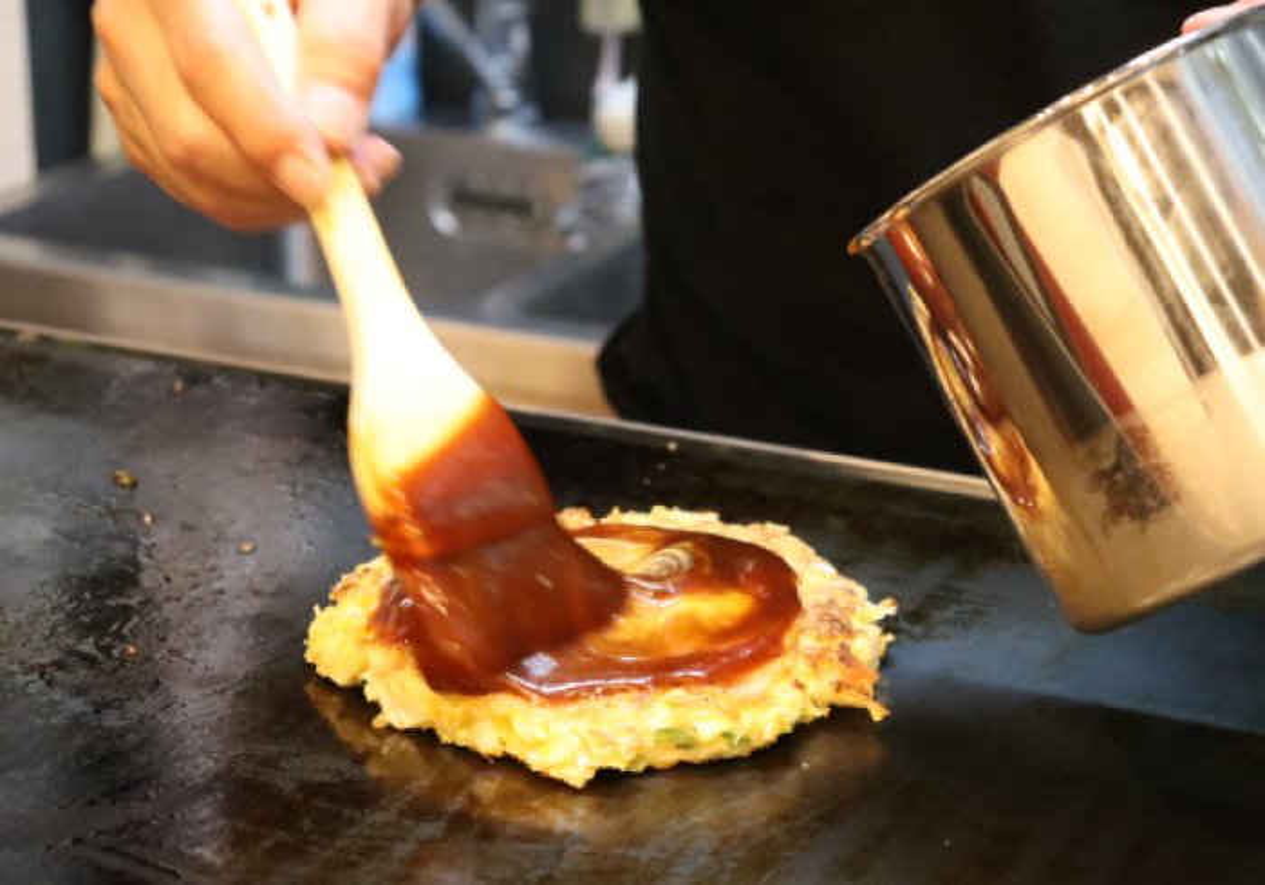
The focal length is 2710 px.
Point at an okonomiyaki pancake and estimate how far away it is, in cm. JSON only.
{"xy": [633, 676], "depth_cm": 82.8}
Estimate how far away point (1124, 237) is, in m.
0.734
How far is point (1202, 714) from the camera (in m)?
0.840
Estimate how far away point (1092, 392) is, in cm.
74.7
